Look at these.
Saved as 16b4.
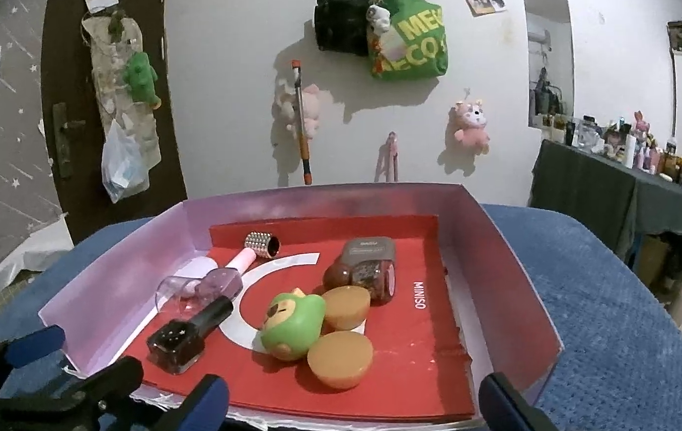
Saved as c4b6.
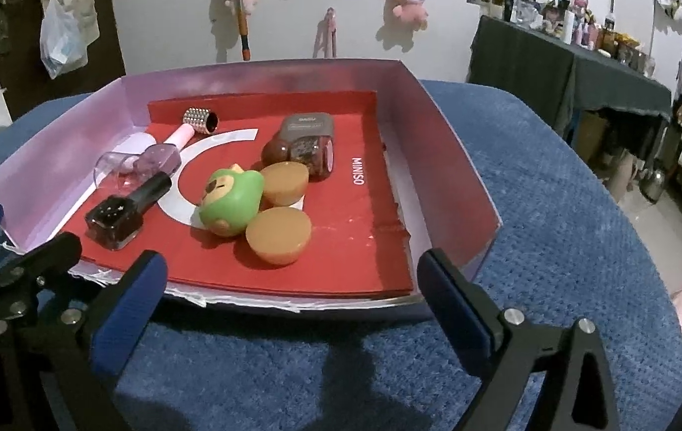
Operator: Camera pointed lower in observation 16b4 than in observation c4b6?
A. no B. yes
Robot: A.
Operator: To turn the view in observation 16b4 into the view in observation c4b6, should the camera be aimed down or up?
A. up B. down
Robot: B.
